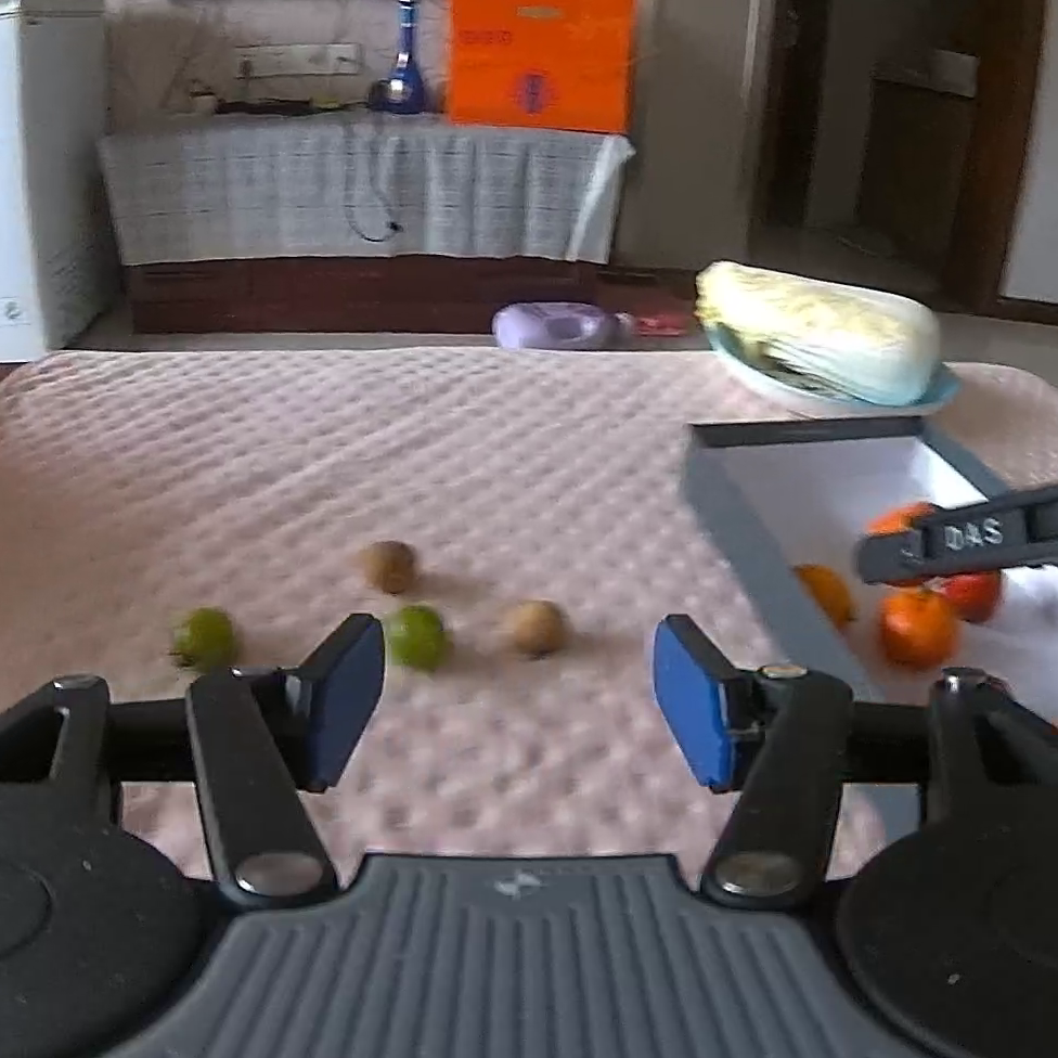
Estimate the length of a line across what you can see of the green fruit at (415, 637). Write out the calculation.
Actual span ≈ 2.8 cm
Edges: (406, 607), (427, 671)
Span in the image = √((427 - 406)² + (671 - 607)²) = 67 px
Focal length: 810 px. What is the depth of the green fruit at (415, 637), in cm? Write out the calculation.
Distance from the camera = focal length × actual span / span in the image = 810 × 2.8 / 67 = 33.9 cm
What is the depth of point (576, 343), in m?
1.798
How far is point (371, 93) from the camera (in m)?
1.942
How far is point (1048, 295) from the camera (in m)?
2.452
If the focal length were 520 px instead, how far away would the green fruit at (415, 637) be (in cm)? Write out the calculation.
Distance from the camera = focal length × actual span / span in the image = 520 × 2.8 / 67 = 21.7 cm
